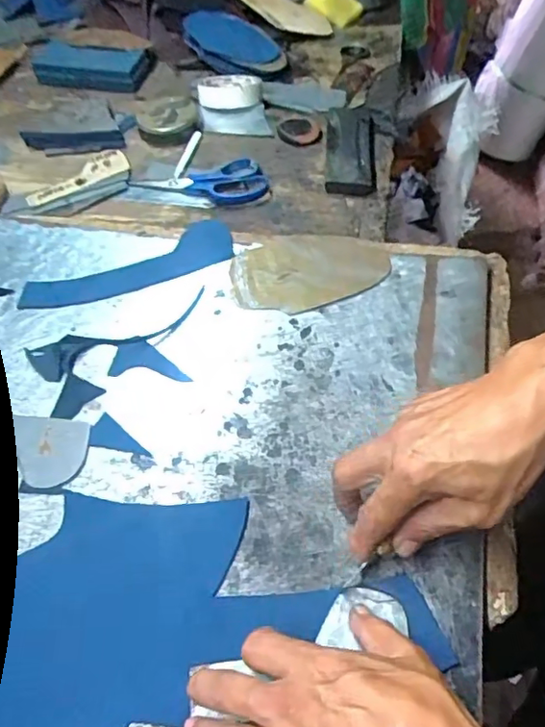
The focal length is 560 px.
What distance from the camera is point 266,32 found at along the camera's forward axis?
0.868m

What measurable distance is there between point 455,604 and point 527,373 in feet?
0.507

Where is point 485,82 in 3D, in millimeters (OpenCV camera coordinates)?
(786, -1036, 2067)

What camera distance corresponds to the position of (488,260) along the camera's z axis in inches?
19.83

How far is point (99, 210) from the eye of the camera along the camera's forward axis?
2.079ft

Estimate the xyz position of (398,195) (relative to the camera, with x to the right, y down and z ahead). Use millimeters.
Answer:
(239, -318, 1067)

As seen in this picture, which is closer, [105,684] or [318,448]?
[105,684]

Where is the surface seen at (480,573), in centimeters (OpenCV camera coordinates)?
(13.3, 13.5, 36.2)

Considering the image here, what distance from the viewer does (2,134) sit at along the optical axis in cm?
72.6

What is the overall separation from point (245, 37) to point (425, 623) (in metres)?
0.827

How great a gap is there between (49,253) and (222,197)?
0.632 ft

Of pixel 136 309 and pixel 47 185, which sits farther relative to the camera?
pixel 47 185

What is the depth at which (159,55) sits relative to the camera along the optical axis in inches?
33.03

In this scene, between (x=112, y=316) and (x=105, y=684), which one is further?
(x=112, y=316)

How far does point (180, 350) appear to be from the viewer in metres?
0.483

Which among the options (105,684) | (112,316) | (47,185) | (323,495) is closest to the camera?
(105,684)

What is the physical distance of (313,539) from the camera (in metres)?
0.385

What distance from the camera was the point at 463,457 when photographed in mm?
299

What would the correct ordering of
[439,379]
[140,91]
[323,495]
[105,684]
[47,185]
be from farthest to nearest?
1. [140,91]
2. [47,185]
3. [439,379]
4. [323,495]
5. [105,684]

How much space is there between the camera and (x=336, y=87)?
79.7cm

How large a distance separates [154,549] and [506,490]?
232 millimetres

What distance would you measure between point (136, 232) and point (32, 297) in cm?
12.1

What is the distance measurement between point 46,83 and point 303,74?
0.372 metres
